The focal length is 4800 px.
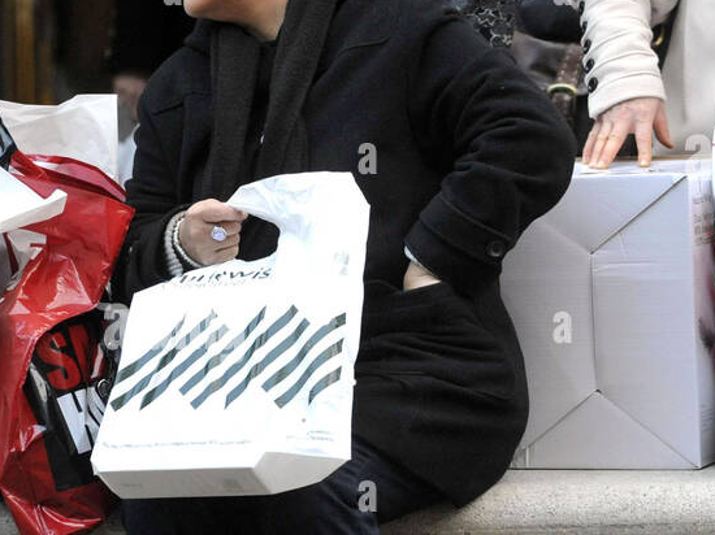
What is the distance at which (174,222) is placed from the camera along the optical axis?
345 inches

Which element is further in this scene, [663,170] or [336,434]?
[663,170]

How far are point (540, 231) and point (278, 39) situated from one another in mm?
686

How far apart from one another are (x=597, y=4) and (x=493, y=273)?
1405mm

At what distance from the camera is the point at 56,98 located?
712 inches

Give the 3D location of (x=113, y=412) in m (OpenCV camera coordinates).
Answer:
(-0.41, 0.25, 8.12)

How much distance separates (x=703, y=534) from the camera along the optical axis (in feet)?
28.1

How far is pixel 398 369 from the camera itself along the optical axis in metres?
8.55

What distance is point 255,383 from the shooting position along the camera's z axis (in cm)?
784

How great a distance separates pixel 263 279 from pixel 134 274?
2.64ft

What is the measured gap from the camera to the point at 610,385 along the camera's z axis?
916 cm

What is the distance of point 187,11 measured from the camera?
8.94m

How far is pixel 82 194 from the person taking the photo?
899cm

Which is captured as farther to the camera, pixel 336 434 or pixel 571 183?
pixel 571 183

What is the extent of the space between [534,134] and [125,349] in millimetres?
842

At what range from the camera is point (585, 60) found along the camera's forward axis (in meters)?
9.92

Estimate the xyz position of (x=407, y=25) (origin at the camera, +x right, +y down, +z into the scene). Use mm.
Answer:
(91, -442, 8774)

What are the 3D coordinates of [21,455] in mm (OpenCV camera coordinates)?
(-618, 345, 8805)

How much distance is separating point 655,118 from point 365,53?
1.10 m

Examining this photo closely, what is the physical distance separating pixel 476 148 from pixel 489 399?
0.46m
